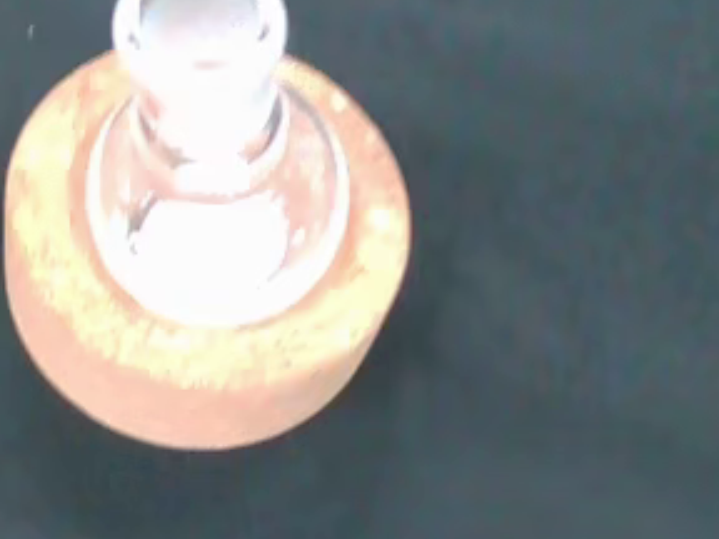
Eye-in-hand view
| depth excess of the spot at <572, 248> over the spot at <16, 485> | 2.1 inches |
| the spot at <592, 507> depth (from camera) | 12.5 inches |
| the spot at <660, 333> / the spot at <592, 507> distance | 1.8 inches |
